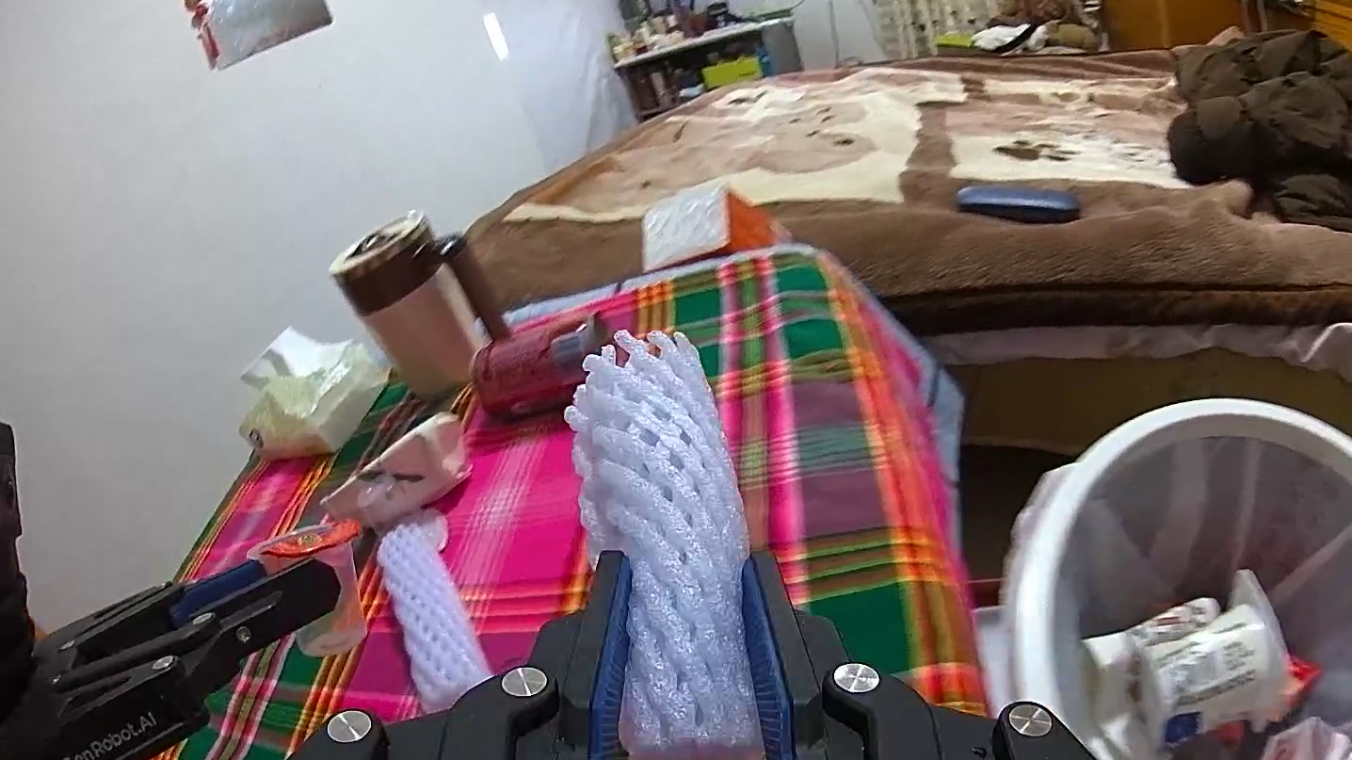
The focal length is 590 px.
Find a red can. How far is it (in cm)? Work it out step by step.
Pixel: (527, 374)
Edge pixels: (531, 327), (559, 410)
Size in the image = sqrt((559 - 531)^2 + (410 - 327)^2) = 88 px
Real size: about 5.3 cm
Distance from the camera = focal length * real size / size in the image = 590 * 5.3 / 88 = 35.5 cm
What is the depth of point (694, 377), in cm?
16.1
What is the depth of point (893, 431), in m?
0.26
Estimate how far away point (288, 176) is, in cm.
110.7
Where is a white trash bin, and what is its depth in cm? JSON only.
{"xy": [1170, 548], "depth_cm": 22.6}
